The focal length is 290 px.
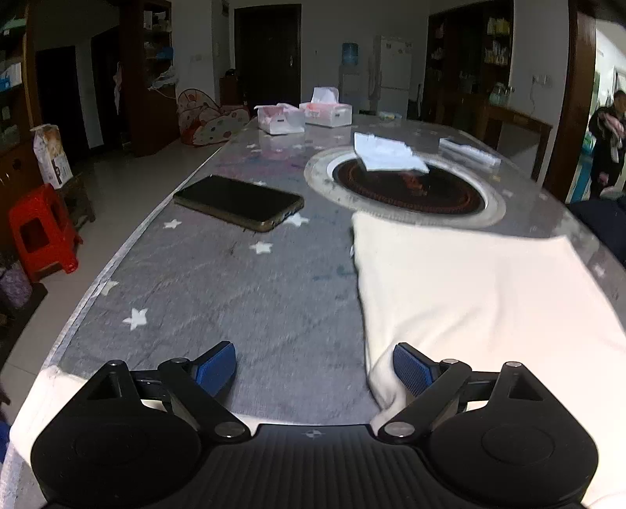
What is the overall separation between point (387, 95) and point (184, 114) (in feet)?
9.553

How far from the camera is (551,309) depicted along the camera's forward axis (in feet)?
0.627

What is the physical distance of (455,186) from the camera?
411mm

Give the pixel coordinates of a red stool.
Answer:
[38, 230]

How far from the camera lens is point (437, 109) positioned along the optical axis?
223.0 cm

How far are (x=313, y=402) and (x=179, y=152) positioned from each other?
3.461 m

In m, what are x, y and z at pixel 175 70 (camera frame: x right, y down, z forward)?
(-1.886, -2.758, 2.859)

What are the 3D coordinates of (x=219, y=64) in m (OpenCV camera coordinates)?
(-1.348, -2.981, 3.153)

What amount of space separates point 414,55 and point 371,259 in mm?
4917

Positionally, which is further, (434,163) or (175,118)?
(175,118)

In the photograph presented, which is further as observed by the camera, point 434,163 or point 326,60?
point 326,60

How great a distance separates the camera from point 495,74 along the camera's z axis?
211.9 cm

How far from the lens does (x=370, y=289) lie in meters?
0.208

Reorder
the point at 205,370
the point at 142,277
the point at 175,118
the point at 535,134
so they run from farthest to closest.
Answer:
1. the point at 175,118
2. the point at 535,134
3. the point at 142,277
4. the point at 205,370

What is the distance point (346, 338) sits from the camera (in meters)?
0.185

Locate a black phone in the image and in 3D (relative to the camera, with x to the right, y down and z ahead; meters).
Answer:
[239, 201], at (-0.086, -0.084, 0.316)

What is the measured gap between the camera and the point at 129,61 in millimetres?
2150

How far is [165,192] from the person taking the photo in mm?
1998

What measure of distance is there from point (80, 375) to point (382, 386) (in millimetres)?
202
